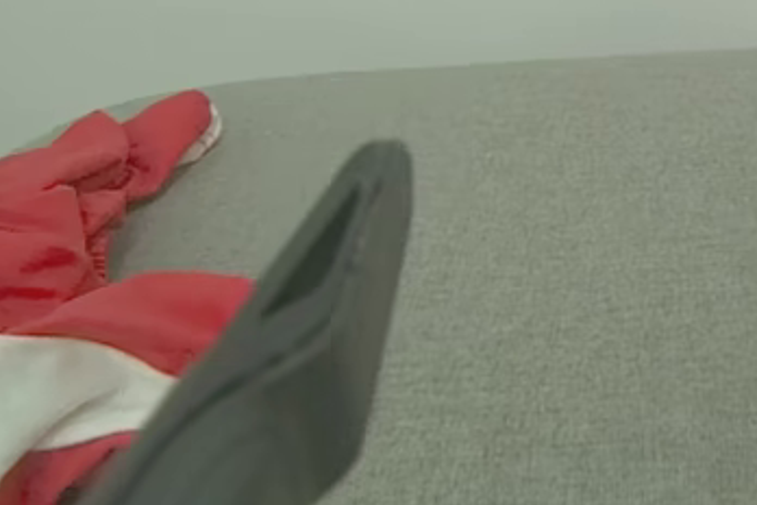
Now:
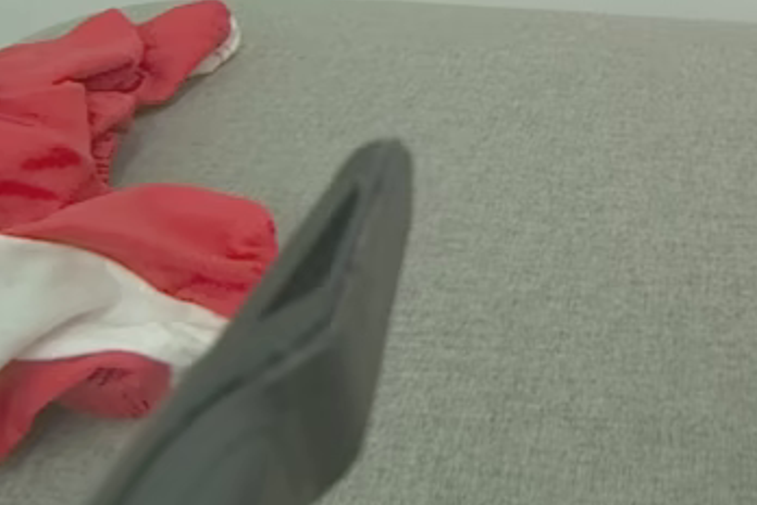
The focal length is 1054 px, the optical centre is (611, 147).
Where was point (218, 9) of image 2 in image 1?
[198, 99]
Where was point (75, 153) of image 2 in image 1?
[71, 252]
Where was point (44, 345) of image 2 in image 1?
[57, 433]
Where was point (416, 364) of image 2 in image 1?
[409, 412]
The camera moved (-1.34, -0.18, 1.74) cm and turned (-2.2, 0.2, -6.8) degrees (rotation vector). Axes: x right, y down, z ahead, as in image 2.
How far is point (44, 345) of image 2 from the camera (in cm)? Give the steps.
Match in image 1: (57, 433)
Lens distortion: too large to triangulate
Depth by eye ≈ 24.2 cm
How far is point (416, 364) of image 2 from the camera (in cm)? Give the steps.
Match in image 1: (409, 412)
Lens distortion: small
Without the rotation = (409, 412) rotated by (2.2, -0.2, 6.8) degrees = (380, 344)
Parallax in x = 380 - 416 = -36 px
Pixels from centre = 380 - 611 = -231 px
Depth = (focal length · move right - pixels from centre · move ahead) / parallax = (1054 · (-1.34) - (-231) · 1.74) / (-36) = (-1412.36 - (-401.94)) / (-36) = -1010.42 / (-36) = 28.1 cm
